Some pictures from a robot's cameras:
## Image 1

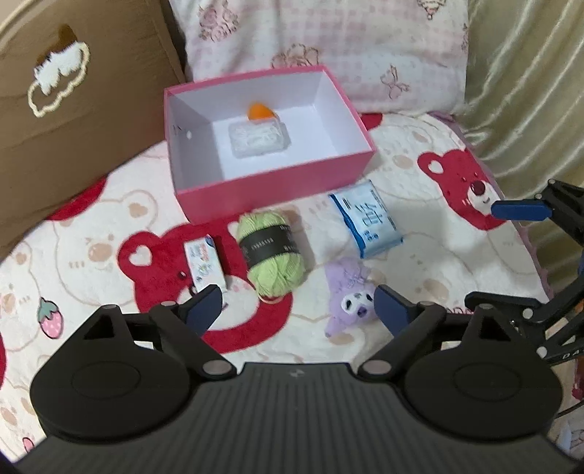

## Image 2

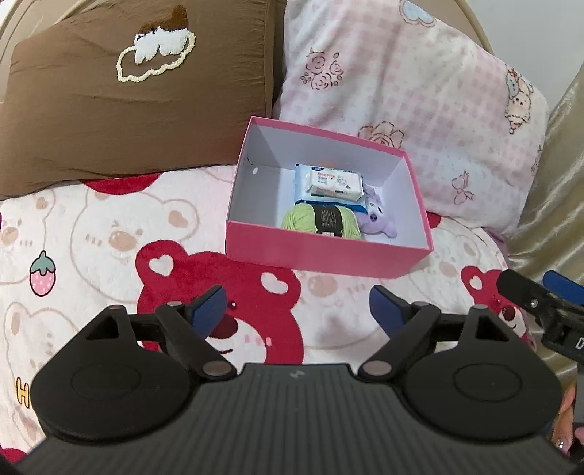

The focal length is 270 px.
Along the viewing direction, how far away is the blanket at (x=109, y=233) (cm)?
Roughly 36.0 cm
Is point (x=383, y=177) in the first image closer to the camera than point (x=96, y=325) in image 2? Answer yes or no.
No
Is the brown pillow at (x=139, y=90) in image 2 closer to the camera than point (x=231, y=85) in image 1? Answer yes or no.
Yes
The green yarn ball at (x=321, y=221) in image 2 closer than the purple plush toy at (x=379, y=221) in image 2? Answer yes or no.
Yes
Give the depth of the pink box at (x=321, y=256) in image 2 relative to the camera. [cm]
Roughly 36.6 cm
